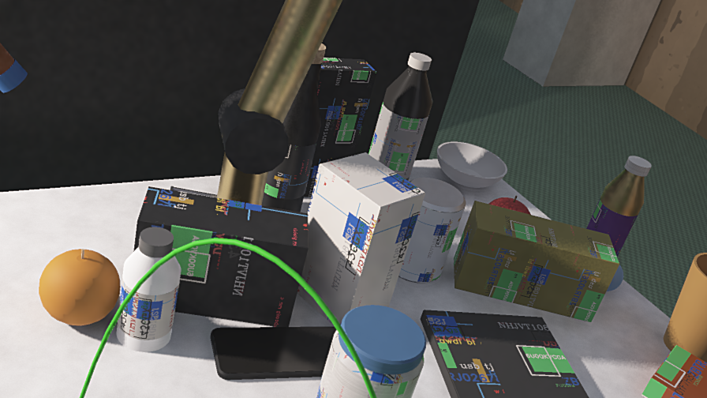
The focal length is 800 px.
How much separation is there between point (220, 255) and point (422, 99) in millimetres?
426

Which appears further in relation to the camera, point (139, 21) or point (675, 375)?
point (139, 21)

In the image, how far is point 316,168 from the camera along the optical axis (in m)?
1.056

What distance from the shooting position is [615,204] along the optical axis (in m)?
1.027

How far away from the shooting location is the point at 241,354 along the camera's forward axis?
0.775 meters

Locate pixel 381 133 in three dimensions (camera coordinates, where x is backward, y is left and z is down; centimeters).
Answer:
(-112.2, -3.9, -9.2)

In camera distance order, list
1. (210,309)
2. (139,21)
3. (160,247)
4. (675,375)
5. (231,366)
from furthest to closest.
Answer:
(139,21) → (675,375) → (210,309) → (231,366) → (160,247)

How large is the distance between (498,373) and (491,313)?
0.125 m

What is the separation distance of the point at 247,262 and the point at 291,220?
0.065 m

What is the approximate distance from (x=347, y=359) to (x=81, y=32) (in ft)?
1.908

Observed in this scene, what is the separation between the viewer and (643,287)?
2.407m

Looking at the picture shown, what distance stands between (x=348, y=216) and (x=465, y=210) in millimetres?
383

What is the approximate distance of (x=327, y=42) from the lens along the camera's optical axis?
3.887 feet

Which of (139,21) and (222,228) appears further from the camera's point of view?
(139,21)

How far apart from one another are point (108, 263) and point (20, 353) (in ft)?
0.362

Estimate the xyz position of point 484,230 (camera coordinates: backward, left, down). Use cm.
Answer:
(-92.9, -15.3, 3.7)

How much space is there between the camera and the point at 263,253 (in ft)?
1.586

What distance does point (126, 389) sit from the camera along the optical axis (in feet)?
2.342

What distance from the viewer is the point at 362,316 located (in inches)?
26.68

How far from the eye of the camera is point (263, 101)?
82.2 centimetres

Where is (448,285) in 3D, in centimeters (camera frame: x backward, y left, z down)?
(-97.6, -11.6, 10.6)

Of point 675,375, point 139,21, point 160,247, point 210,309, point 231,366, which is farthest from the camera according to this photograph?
point 139,21

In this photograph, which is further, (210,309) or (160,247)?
(210,309)
